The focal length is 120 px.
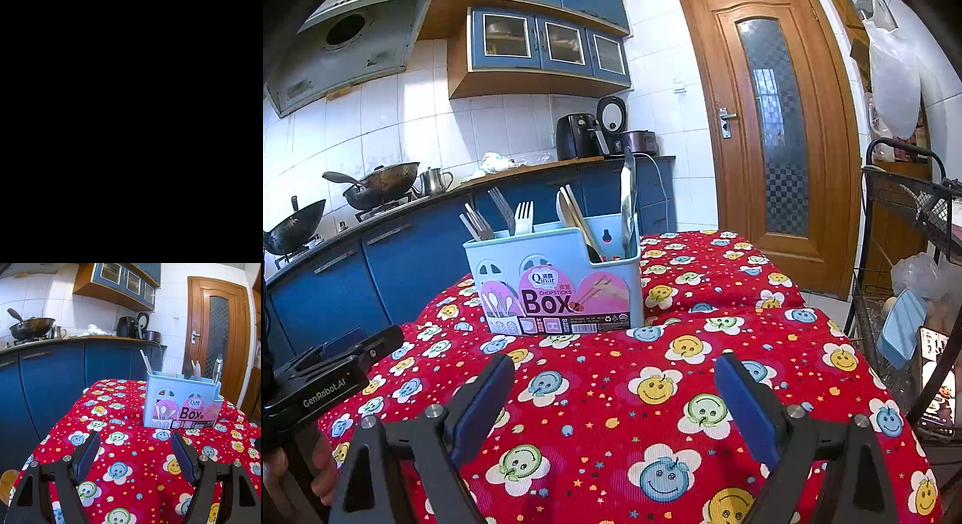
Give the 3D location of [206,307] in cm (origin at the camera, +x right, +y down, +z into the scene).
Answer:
(92.6, -111.0, 105.5)

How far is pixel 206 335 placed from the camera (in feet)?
3.912

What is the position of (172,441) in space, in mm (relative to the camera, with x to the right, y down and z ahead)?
(40, 46, 107)

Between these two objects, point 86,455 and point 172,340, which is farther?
point 172,340

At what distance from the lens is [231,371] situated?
44.80 inches

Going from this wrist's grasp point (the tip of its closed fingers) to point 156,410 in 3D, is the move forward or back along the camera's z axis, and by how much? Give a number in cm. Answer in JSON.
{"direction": "forward", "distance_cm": 10.9}

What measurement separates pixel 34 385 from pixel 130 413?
0.492m

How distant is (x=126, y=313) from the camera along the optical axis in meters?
1.472

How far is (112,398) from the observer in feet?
1.206

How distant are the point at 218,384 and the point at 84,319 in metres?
1.283

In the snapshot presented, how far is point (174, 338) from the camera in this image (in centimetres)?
146.8

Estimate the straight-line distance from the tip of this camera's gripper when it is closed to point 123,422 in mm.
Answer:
159

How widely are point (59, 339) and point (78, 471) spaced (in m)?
0.632

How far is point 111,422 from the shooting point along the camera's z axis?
27.7cm

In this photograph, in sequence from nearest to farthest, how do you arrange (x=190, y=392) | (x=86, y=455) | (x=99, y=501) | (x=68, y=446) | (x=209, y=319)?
(x=86, y=455), (x=99, y=501), (x=68, y=446), (x=190, y=392), (x=209, y=319)

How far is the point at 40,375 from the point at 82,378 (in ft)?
0.867

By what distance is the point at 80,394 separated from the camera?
0.723 meters

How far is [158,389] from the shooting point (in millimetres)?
228

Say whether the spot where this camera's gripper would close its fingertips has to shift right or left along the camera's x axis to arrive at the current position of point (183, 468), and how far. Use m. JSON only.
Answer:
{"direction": "right", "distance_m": 0.032}

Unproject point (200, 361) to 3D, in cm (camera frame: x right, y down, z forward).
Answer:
(87.2, -41.0, 134.4)

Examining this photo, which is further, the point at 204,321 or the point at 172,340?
the point at 172,340

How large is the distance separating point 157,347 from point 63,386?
3.882 feet

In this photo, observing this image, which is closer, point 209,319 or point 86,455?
point 86,455

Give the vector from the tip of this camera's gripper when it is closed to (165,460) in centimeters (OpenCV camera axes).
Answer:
(4.7, 6.2, 4.0)

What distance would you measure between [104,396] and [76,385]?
39.0 cm

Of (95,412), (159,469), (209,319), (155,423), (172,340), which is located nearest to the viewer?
(159,469)

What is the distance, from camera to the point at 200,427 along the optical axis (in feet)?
0.822
